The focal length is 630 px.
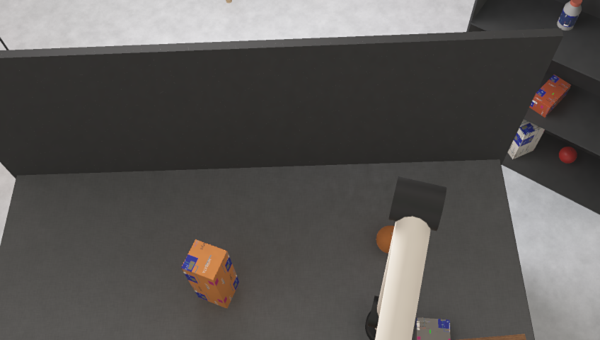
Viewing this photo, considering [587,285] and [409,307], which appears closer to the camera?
[409,307]

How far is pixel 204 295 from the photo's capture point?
1.467m

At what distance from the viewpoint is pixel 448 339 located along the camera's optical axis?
1405 millimetres

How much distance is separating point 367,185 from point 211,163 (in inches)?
16.18

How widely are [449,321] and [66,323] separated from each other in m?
0.896

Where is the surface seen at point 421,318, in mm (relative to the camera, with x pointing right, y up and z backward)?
(276, -337, -1431)

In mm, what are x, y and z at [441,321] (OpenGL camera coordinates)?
(320, -343, -1426)

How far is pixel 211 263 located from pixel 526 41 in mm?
784

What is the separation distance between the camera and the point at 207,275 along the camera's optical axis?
1.317 metres

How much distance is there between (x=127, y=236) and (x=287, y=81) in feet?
1.960

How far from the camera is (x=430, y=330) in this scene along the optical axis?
1417 millimetres

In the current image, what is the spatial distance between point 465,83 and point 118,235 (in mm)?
921

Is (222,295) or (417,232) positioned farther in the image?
(222,295)

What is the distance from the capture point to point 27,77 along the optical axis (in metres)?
1.322

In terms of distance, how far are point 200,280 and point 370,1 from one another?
186.7cm

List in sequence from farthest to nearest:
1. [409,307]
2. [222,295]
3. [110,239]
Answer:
[110,239]
[222,295]
[409,307]

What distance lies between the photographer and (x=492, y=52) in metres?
1.271

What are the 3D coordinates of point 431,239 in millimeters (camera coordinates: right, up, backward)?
(326, -170, -1552)

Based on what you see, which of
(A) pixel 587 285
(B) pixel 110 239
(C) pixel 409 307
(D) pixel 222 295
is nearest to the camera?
(C) pixel 409 307

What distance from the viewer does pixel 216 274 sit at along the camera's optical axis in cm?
132.4

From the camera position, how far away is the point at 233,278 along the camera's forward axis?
1461 millimetres

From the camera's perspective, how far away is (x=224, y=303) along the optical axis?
1.453m
